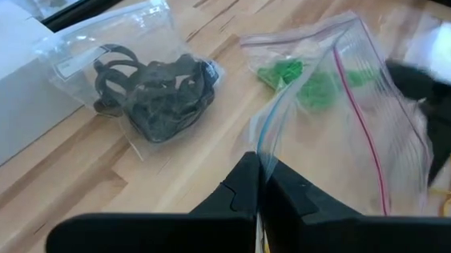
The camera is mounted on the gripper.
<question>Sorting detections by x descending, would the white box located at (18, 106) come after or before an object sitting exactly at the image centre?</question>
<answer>after</answer>
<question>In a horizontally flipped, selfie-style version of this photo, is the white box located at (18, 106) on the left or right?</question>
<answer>right</answer>
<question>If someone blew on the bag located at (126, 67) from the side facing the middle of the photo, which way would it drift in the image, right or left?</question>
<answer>left</answer>
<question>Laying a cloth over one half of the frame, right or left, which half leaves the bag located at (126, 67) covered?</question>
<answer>left</answer>
